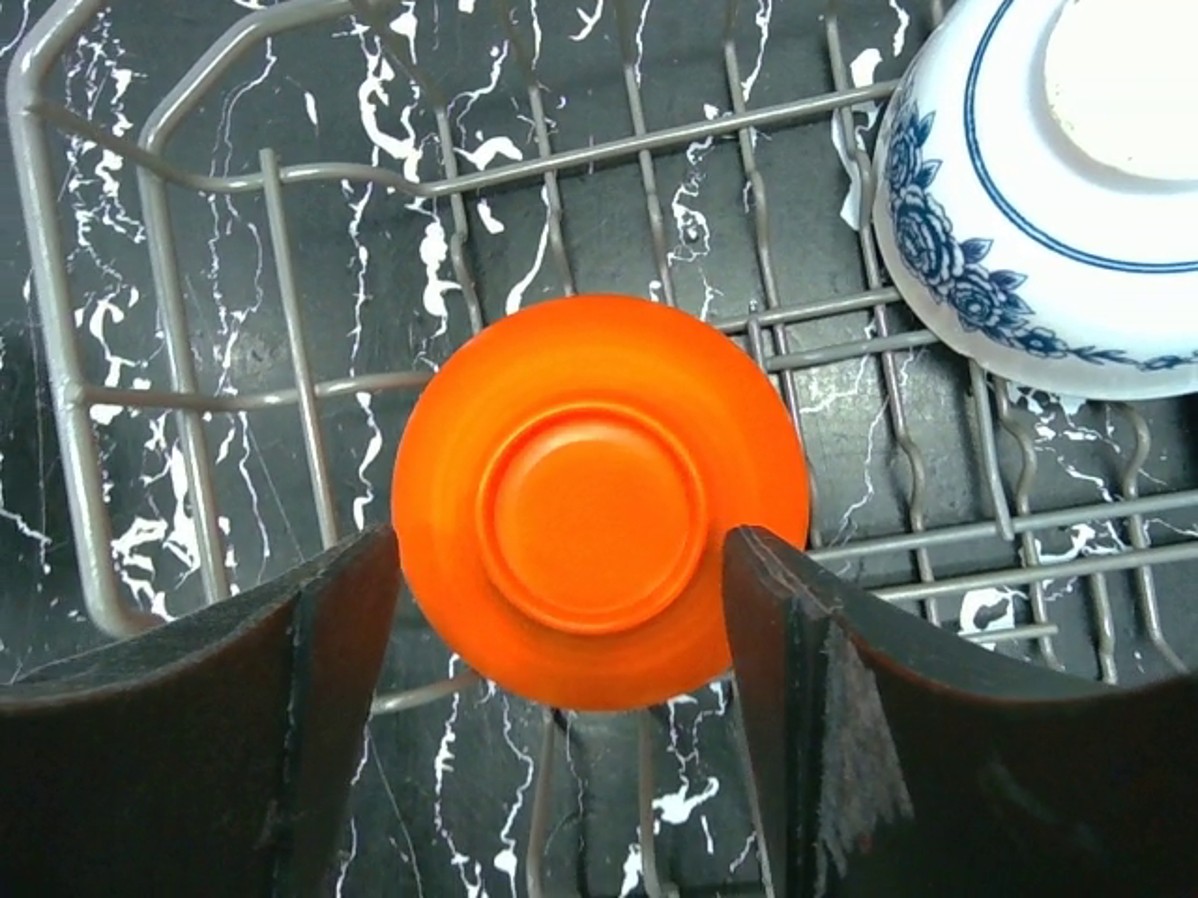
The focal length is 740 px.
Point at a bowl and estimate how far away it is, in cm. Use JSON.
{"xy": [588, 448], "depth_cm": 14.9}
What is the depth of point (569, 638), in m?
0.157
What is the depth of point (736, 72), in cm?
21.4
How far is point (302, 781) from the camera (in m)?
0.096
